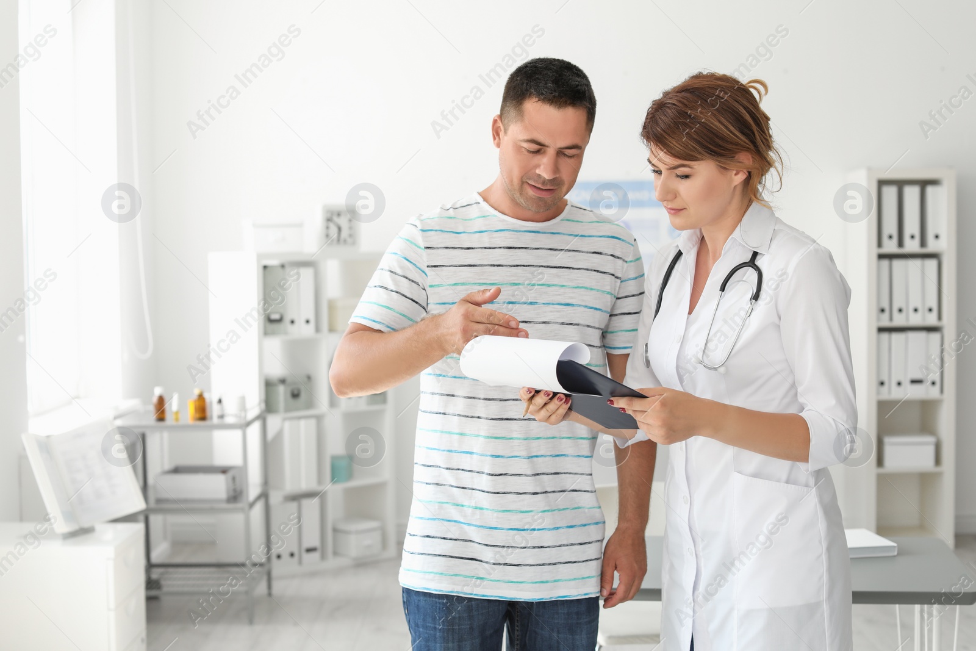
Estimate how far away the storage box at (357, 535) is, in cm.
429.7
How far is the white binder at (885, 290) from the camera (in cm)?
441.8
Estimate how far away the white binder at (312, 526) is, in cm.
419.5
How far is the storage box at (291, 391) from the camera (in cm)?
414.5
